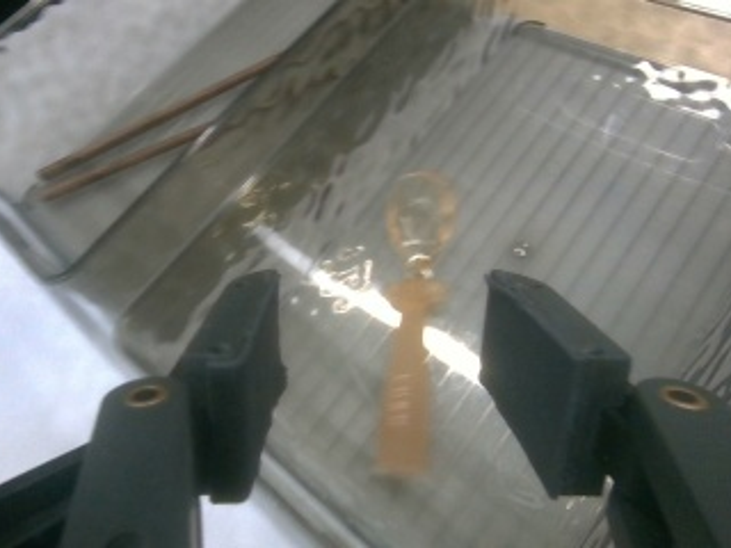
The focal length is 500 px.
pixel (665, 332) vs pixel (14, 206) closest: pixel (665, 332)
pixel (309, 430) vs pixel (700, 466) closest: pixel (700, 466)
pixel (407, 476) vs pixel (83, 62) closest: pixel (407, 476)
